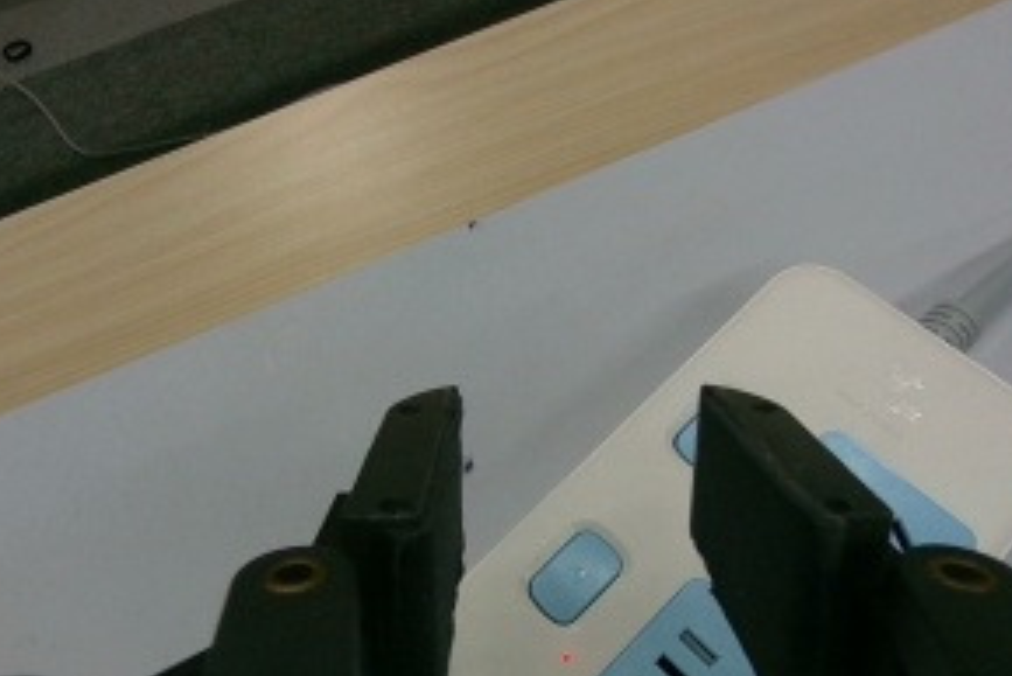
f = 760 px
If the camera had to face the strip squarely, which way would it rotate, left or right? Return JSON. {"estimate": "right"}
Say someone nudges the strip straight toward the middle of the picture. Would it slide left or right? Return JSON. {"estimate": "left"}
